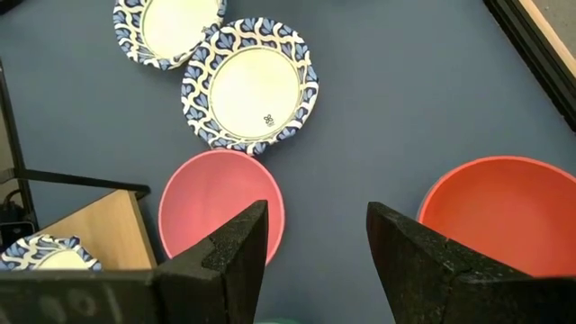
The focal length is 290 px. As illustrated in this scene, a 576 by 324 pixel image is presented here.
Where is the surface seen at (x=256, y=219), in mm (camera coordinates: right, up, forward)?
(-10, -16, 86)

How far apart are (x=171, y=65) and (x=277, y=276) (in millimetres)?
329

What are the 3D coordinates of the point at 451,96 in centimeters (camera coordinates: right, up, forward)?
(20.8, 8.7, 37.1)

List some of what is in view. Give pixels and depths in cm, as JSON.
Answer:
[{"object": "red bowl", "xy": [495, 207], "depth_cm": 30.4}]

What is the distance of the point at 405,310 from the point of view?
2.97 inches

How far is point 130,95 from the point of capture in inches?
18.65

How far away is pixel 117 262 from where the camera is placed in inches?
14.85

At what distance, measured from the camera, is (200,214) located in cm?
37.1

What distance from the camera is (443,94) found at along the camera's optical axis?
374 millimetres

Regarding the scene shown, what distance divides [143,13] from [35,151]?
30.4cm

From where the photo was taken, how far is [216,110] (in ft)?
1.403

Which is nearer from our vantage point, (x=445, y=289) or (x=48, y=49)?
(x=445, y=289)

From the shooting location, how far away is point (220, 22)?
40.7 cm

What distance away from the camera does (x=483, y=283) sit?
4.9 cm

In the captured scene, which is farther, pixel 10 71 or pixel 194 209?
pixel 10 71

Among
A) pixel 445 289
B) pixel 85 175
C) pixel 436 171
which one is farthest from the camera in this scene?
pixel 85 175

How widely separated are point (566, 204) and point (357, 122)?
227mm

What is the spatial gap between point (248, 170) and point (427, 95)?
0.829 ft
